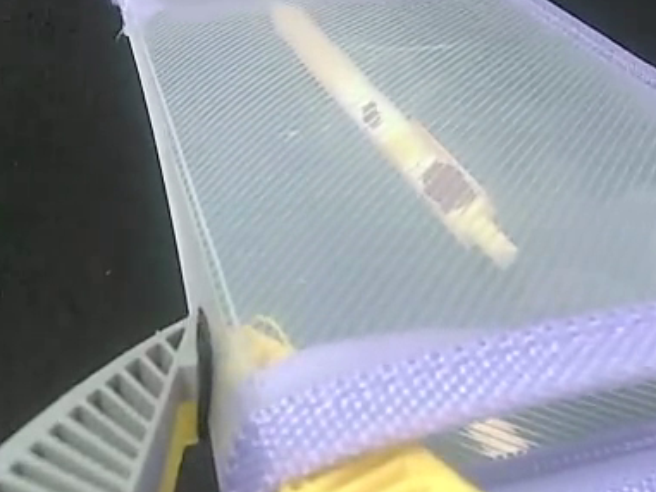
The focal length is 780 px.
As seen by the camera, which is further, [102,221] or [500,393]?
[102,221]

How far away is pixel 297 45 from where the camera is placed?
271 mm

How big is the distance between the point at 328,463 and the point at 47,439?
0.115 feet

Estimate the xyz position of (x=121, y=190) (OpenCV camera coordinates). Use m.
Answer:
(-0.079, -0.021, 0.293)

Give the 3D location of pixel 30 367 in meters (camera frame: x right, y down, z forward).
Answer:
(-0.105, 0.043, 0.272)

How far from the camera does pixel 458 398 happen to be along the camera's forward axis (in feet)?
0.322

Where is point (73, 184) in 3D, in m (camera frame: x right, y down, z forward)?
(-0.096, -0.023, 0.289)

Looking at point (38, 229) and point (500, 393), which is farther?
point (38, 229)

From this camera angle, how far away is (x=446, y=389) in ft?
0.323

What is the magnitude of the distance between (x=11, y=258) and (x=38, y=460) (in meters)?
0.203

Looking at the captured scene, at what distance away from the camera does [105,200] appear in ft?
0.955

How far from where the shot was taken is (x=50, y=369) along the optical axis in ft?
0.898

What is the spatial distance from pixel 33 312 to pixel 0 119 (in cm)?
7.4

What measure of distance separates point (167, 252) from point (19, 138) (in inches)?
2.74

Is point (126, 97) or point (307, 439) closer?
point (307, 439)

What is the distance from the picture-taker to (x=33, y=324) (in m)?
0.276

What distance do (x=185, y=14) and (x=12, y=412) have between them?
0.156 meters

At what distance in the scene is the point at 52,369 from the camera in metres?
0.274

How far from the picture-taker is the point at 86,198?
0.290 meters

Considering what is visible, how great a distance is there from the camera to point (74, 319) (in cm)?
28.0
